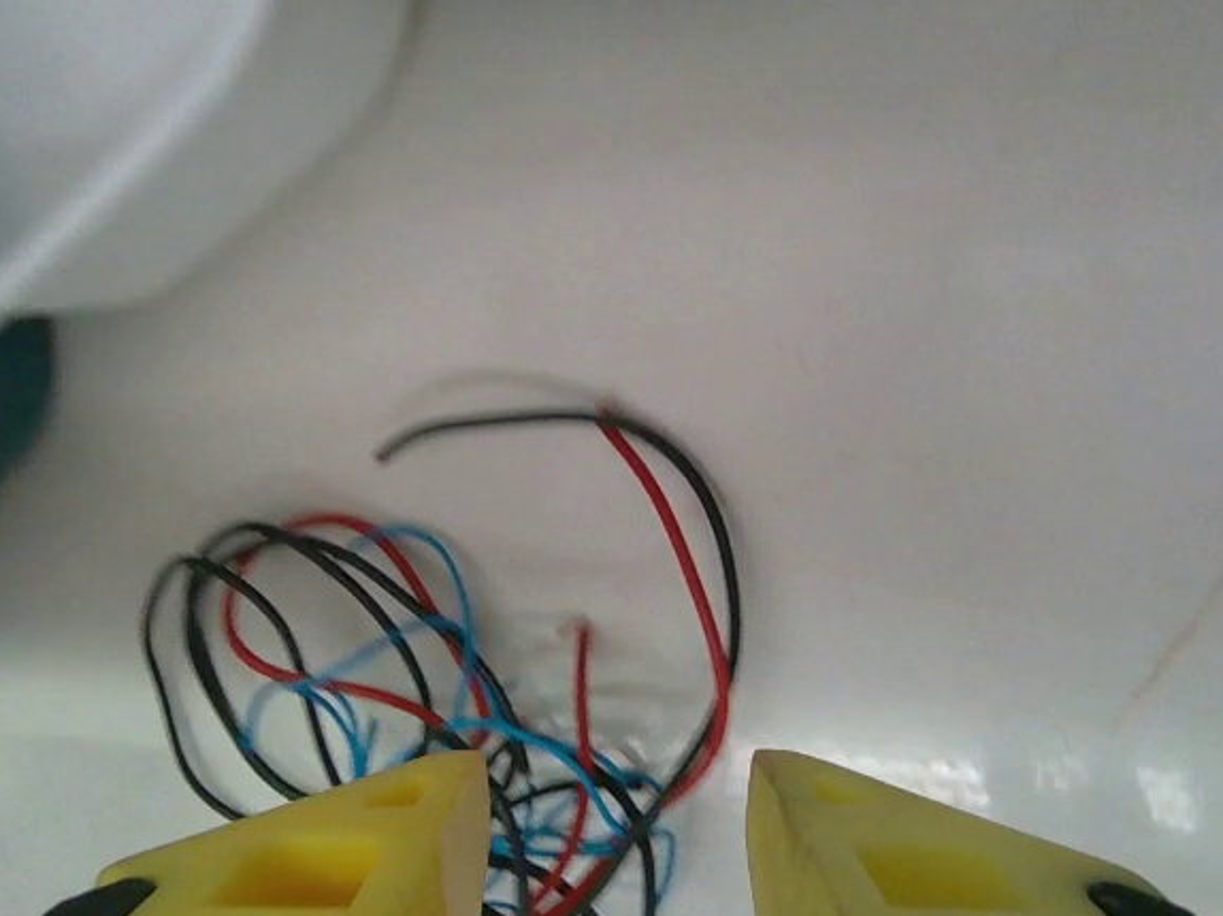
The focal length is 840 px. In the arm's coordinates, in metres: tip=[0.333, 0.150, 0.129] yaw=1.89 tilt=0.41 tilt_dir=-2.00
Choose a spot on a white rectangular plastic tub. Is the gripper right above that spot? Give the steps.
White rectangular plastic tub: pixel (116, 122)
Where the gripper would land: (761, 550)
Offset right in the picture ≈ -0.176 m
Offset up in the picture ≈ 0.107 m
Picture right, in the arm's axes = (cos(yaw), sin(yaw)) = (cos(1.89), sin(1.89)) = (-0.314, 0.949)
Picture up, in the arm's axes = (-sin(yaw), cos(yaw)) = (-0.949, -0.314)
Move = offset right × picture right + offset up × picture up = -0.176 × (-0.314, 0.949) + 0.107 × (-0.949, -0.314) = (-0.046, -0.201) m
New position = tip + move = (0.333, 0.150) + (-0.046, -0.201) = (0.287, -0.051) m
Length of the move = √((-0.046)² + (-0.201)²) = 0.206 m
Lined up (within 0.02 m)? 0.206 ≥ 0.02, so no
